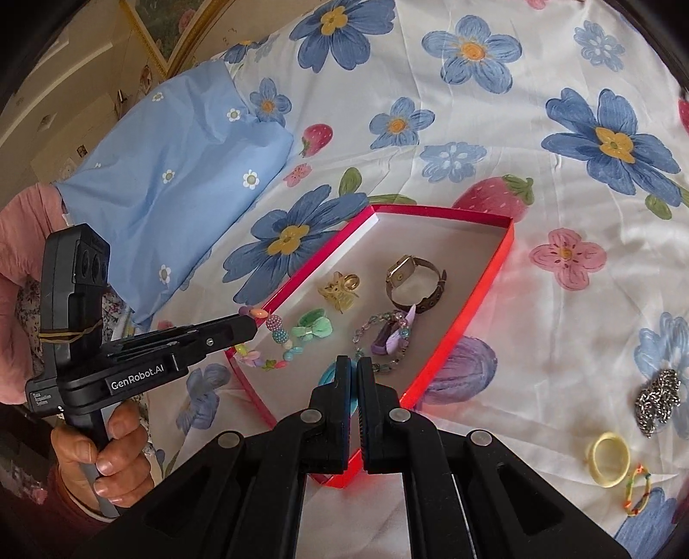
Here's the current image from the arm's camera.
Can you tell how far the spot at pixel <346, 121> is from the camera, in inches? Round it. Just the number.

21

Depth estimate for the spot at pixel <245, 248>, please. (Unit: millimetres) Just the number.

489

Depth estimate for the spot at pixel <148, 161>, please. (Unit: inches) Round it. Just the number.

21

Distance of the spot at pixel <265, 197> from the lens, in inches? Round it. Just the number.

23

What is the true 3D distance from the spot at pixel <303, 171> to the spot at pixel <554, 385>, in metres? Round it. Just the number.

0.62

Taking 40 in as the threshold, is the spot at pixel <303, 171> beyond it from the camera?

No.

